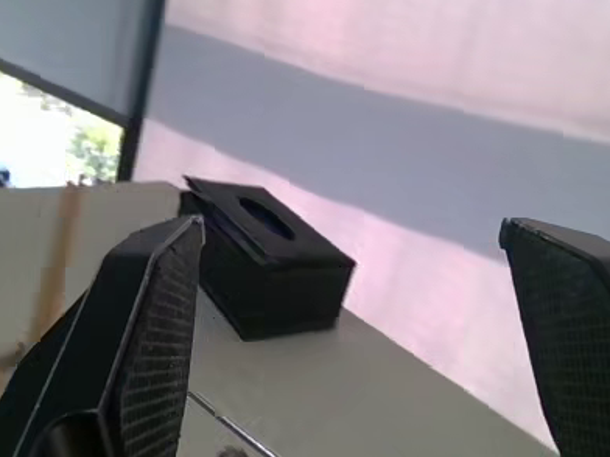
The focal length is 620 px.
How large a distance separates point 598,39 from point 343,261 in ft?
1.283

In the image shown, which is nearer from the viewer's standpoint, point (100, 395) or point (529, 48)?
point (100, 395)

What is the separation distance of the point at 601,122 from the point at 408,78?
0.844 ft

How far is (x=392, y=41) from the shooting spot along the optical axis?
2.880 ft

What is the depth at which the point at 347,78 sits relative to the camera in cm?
93.4

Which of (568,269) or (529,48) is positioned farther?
(529,48)

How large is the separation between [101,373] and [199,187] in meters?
0.695

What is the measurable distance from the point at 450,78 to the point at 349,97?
164mm

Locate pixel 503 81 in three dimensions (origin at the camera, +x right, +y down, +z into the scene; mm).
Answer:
(252, -189, 794)

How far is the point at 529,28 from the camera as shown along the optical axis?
76.4 centimetres

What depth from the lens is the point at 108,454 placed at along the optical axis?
6.1 centimetres

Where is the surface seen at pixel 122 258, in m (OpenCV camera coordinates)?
(-0.024, 0.004, 0.078)

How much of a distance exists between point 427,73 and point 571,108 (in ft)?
0.640

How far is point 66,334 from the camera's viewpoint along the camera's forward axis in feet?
0.221

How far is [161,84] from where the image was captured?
1.198 m

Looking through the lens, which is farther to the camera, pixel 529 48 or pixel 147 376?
pixel 529 48

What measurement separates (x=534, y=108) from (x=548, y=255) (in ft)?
2.446

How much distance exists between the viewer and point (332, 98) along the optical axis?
0.955m

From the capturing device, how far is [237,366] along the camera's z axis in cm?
58.8

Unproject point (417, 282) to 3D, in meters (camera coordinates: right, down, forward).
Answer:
(0.161, 0.076, 0.912)

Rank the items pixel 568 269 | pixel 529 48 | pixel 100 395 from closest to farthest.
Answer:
1. pixel 100 395
2. pixel 568 269
3. pixel 529 48

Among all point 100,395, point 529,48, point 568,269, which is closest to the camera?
point 100,395

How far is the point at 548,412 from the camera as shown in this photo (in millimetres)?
91
